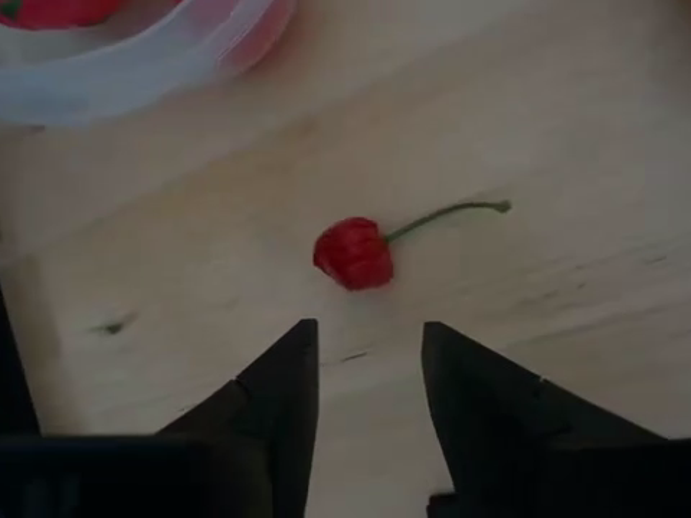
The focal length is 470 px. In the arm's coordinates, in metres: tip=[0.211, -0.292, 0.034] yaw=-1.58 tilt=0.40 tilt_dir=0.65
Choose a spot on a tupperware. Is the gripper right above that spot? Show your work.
Tupperware: at (78, 88)
Where the gripper would land: (390, 318)
Offset right in the picture ≈ -0.089 m
Offset up in the picture ≈ 0.070 m
Picture right, in the arm's axes = (cos(yaw), sin(yaw)) = (cos(-1.58), sin(-1.58)) = (-0.009, -1.000)
Picture up, in the arm's axes = (-sin(yaw), cos(yaw)) = (1.000, -0.009)
Move = offset right · picture right + offset up · picture up = -0.089 · (-0.009, -1.000) + 0.070 · (1.000, -0.009) = (0.071, 0.088) m
Target = tip + move = (0.211, -0.292) + (0.071, 0.088) = (0.282, -0.204) m
Distance to move = √(0.071² + 0.088²) = 0.113 m
Lined up (within 0.02 m)? 0.113 ≥ 0.02, so no
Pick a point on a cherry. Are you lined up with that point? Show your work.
Cherry: at (353, 252)
Where the gripper would land: (390, 318)
Offset right in the picture ≈ -0.009 m
Offset up in the picture ≈ 0.021 m
Picture right, in the arm's axes = (cos(yaw), sin(yaw)) = (cos(-1.58), sin(-1.58)) = (-0.009, -1.000)
Picture up, in the arm's axes = (-sin(yaw), cos(yaw)) = (1.000, -0.009)
Move = offset right · picture right + offset up · picture up = -0.009 · (-0.009, -1.000) + 0.021 · (1.000, -0.009) = (0.021, 0.009) m
Target = tip + move = (0.211, -0.292) + (0.021, 0.009) = (0.232, -0.283) m
Distance to move = √(0.021² + 0.009²) = 0.023 m
Lined up (within 0.02 m)? 0.023 ≥ 0.02, so no
